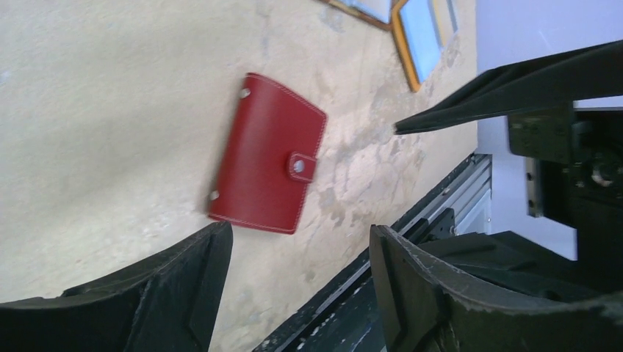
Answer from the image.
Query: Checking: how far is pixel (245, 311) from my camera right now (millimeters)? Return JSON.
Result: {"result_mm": 258}
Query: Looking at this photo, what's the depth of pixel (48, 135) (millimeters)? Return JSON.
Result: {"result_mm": 156}
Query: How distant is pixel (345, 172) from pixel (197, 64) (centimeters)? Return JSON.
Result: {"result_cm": 17.5}
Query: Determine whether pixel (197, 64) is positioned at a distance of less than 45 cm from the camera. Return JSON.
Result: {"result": true}
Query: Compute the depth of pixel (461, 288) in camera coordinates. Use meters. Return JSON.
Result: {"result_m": 0.074}
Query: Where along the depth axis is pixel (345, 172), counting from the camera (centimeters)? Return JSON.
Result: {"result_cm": 32.5}
